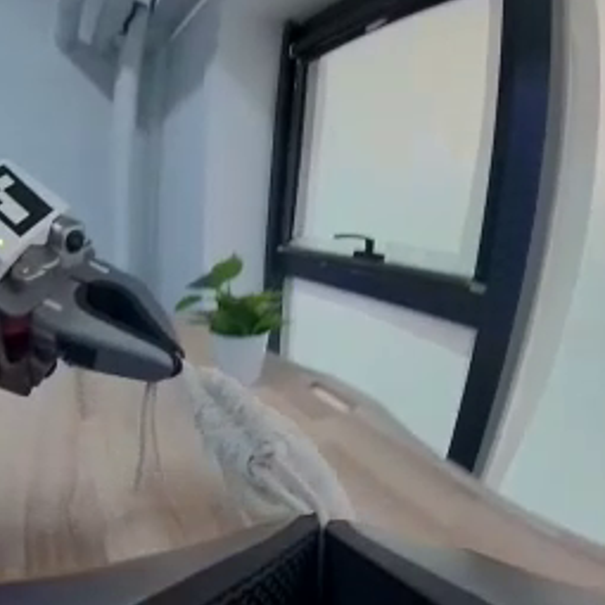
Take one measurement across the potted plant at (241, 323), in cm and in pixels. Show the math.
Real size ≈ 17.0 cm
Edge pixels: (194, 282), (267, 347)
Apparent size = √((267 - 194)² + (347 - 282)²) = 98 px
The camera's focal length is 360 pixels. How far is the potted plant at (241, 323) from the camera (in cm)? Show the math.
Depth = focal length × real size / apparent size = 360 × 17.0 / 98 = 62.4 cm
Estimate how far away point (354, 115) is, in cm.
96.9
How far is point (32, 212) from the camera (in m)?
0.194
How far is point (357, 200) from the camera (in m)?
1.039
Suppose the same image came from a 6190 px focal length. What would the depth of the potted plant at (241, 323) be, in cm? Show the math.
Depth = focal length × real size / apparent size = 6190 × 17.0 / 98 = 1073.8 cm
